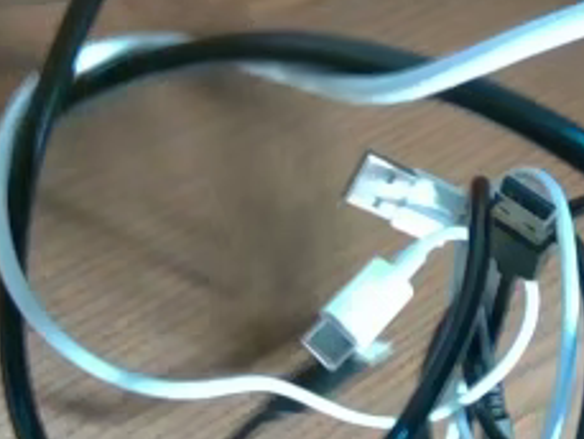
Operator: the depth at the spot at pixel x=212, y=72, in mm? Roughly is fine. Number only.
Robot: 274
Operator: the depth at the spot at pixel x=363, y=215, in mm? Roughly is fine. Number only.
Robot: 293
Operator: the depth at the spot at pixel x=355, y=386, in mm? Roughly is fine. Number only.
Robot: 278
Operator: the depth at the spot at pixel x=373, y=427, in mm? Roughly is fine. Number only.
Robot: 279
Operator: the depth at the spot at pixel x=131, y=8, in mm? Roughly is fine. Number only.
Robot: 264
